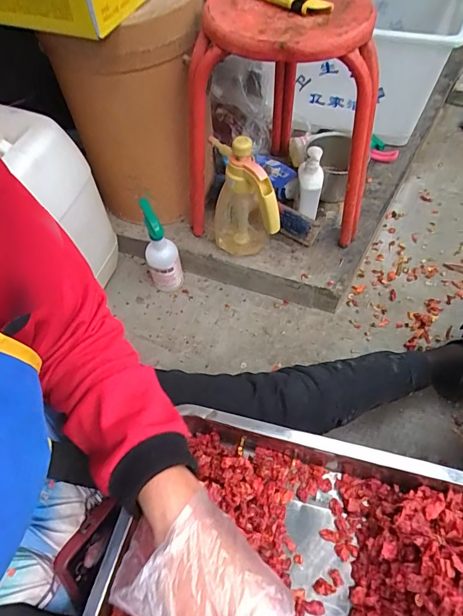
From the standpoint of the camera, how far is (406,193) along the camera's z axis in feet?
3.73

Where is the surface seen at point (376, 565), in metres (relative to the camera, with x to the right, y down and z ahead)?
(0.133, 0.237, 0.369)

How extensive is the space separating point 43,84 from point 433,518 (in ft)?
3.17

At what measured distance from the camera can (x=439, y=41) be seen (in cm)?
82.7

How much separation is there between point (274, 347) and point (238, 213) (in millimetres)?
307

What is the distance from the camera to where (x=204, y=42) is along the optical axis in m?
0.66

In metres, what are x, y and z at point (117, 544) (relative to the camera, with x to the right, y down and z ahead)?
(-0.107, 0.220, 0.374)

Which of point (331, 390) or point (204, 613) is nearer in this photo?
point (204, 613)

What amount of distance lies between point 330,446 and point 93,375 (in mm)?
238

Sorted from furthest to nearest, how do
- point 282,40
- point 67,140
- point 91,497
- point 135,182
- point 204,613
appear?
point 135,182 > point 67,140 > point 282,40 > point 91,497 > point 204,613

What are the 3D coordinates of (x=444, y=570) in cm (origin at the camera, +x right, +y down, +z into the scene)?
(17.7, 21.9, 33.4)

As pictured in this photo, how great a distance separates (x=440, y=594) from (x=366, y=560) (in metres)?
0.07

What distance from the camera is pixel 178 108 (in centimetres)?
73.3

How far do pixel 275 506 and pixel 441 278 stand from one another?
2.655 ft

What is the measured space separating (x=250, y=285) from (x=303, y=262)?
0.14 metres

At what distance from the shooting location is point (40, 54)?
2.547 feet

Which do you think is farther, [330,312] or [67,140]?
[330,312]

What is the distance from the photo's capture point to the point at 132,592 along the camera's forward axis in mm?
247

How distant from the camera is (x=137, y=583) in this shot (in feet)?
0.82

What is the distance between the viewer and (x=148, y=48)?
0.67 meters

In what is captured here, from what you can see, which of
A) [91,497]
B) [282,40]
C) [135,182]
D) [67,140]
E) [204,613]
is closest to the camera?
[204,613]

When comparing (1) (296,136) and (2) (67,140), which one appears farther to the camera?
(1) (296,136)

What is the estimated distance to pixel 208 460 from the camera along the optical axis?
0.42m
